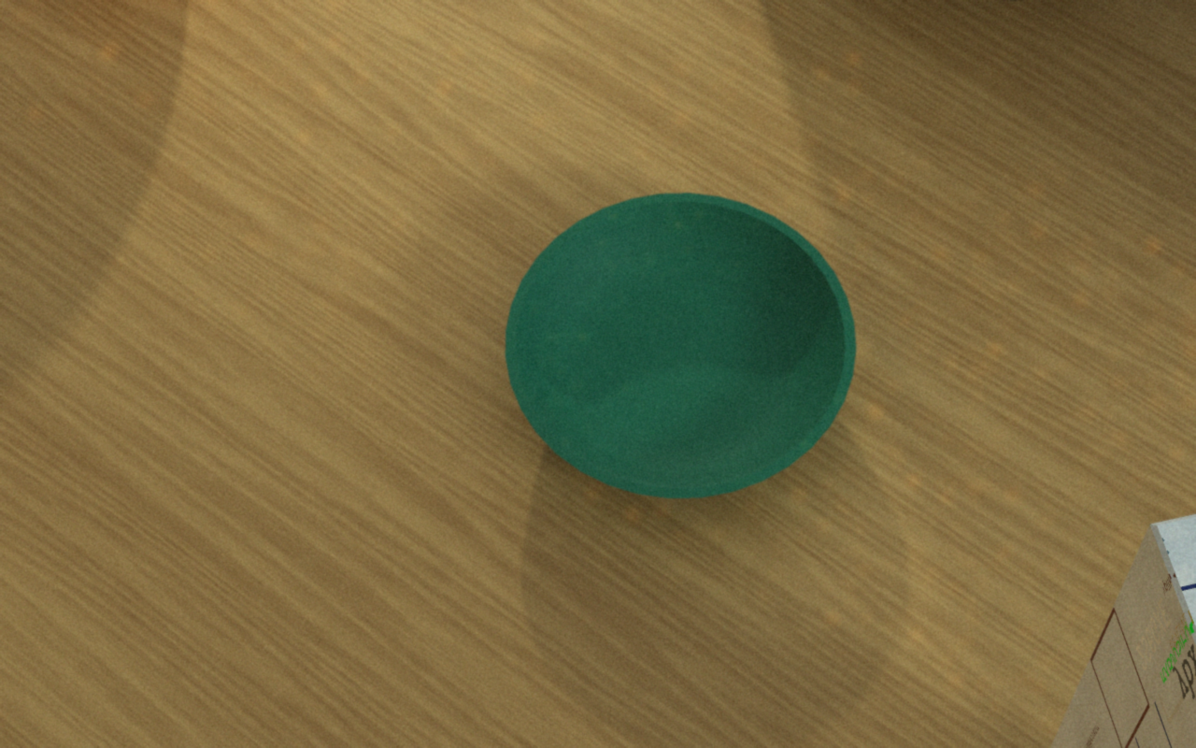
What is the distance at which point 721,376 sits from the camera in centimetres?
62.6

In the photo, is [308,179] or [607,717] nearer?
[607,717]

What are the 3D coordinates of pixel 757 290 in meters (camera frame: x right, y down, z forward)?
(0.045, -0.024, 0.636)

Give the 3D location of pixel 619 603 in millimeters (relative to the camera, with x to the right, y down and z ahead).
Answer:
(6, 61, 598)

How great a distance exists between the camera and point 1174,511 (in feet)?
1.990

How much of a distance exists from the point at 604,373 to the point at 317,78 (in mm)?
138

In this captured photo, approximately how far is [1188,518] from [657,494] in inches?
9.40

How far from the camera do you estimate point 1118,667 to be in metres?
0.401

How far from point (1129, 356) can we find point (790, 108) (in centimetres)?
12.6

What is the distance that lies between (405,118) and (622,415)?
12.3 cm

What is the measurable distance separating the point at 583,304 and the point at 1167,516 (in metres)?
0.171

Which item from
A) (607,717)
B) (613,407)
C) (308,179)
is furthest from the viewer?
(308,179)

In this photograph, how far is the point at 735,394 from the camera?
62.3cm

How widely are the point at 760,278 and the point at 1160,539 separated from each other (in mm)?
280

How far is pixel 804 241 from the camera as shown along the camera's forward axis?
62.7cm

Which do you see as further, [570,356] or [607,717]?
[570,356]

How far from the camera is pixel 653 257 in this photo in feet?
2.101

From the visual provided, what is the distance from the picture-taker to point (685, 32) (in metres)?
0.689

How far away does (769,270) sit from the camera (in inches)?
24.97

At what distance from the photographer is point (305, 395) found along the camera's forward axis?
631 millimetres

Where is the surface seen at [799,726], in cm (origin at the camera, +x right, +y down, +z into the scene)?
(5.2, 9.1, 58.0)

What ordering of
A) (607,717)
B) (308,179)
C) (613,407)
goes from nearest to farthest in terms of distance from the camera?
(607,717)
(613,407)
(308,179)
